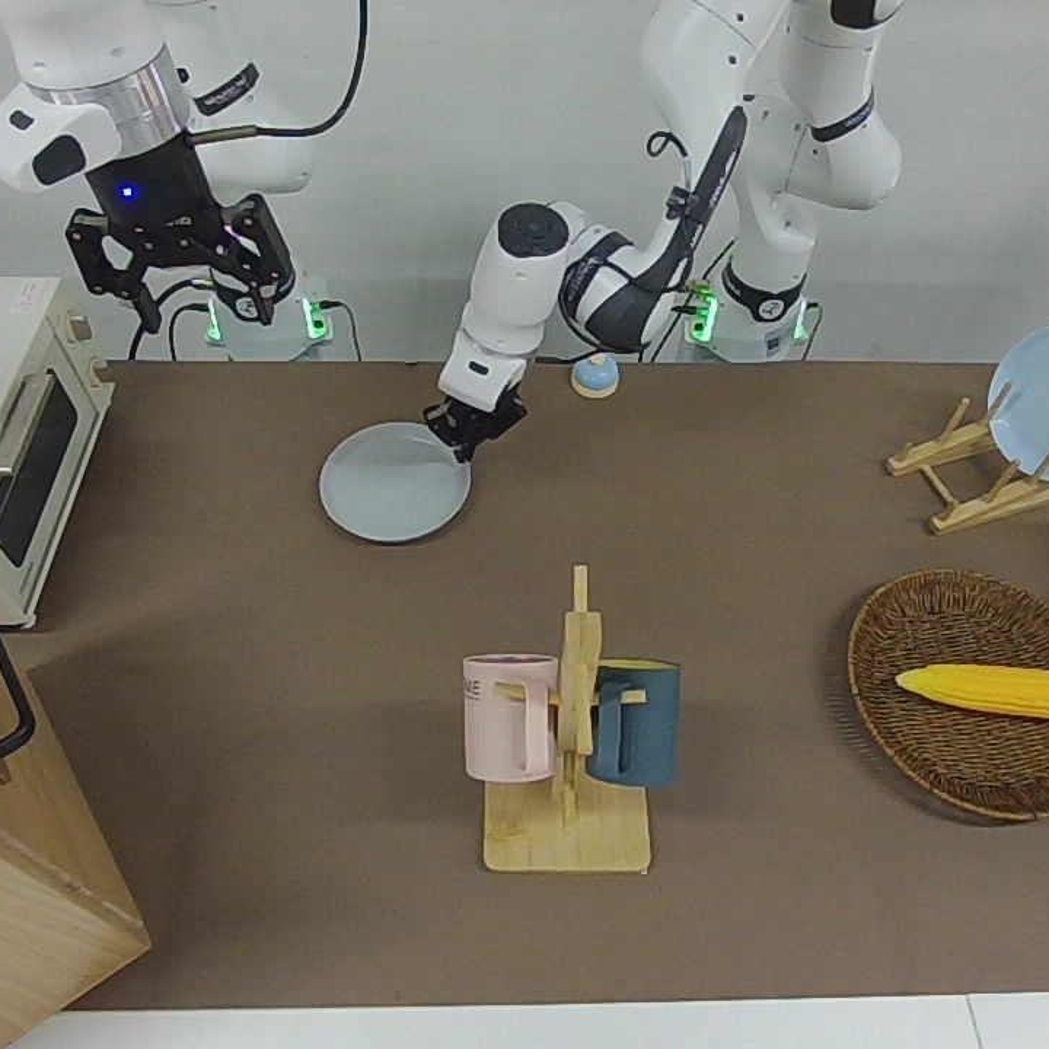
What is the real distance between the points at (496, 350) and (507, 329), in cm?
3.0
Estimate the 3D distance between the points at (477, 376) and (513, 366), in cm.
4.1
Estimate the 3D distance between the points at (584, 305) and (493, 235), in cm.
12.3
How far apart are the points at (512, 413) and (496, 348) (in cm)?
16.6
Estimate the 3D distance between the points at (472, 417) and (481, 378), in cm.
11.6
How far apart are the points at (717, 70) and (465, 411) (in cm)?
43.5
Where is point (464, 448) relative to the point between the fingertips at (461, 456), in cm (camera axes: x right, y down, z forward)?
0.6, -0.8, -3.4
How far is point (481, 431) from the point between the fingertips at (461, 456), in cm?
7.1
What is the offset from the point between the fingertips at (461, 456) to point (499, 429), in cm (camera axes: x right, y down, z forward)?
4.9, -3.1, -4.2
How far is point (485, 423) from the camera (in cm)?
106.1
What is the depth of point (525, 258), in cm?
83.8
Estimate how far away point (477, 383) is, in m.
0.925
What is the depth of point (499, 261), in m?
0.848
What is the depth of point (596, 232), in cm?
91.8
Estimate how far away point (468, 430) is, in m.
1.062
